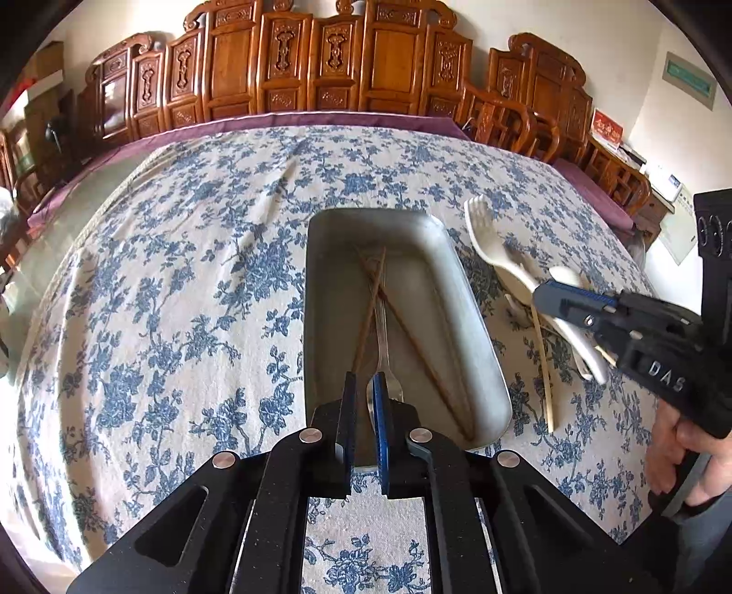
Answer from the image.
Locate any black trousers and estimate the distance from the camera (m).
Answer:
not found
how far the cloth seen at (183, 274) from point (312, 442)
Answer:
about 0.256 m
